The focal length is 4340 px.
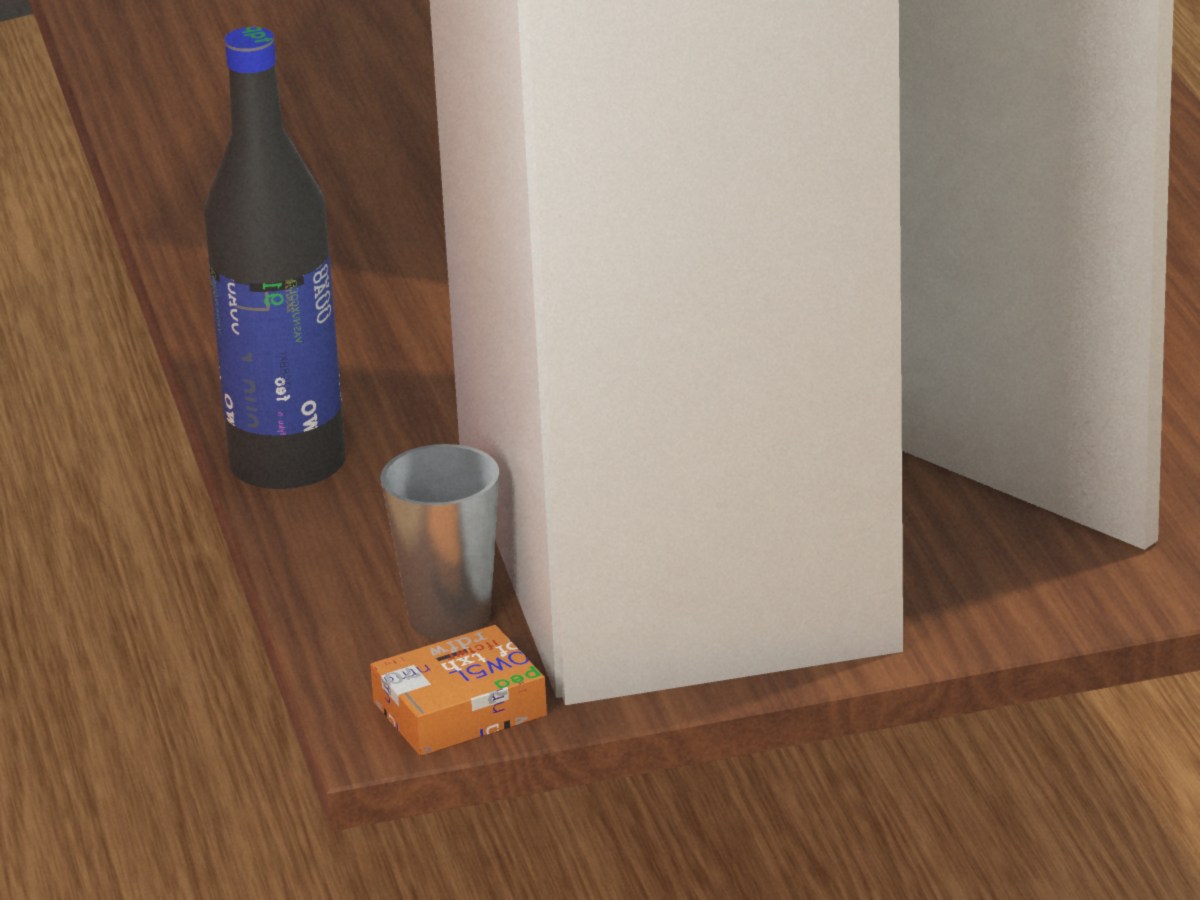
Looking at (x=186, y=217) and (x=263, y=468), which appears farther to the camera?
(x=186, y=217)

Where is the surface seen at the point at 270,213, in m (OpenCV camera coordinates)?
(-0.204, -0.146, 2.686)

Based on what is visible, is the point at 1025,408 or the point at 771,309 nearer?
the point at 771,309

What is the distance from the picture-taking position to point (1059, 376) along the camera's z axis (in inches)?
104.72

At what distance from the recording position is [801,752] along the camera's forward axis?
3645 millimetres

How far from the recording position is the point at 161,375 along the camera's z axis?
4247 millimetres

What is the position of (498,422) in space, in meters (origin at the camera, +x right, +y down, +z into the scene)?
(-0.062, -0.017, 2.629)

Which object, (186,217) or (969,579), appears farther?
(186,217)

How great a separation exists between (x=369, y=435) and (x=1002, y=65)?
0.513 metres

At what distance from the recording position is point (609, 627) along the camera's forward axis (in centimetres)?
253.4

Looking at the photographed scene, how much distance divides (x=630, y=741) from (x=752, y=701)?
79mm

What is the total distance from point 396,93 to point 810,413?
0.866 metres

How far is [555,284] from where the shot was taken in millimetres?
2413

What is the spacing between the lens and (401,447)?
2.820 metres

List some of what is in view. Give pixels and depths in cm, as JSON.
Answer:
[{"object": "cup", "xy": [444, 535], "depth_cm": 257.3}, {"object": "box", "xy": [458, 689], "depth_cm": 252.2}]

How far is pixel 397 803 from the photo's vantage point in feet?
8.221

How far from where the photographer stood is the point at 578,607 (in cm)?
252.2

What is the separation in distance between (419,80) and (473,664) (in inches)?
33.62
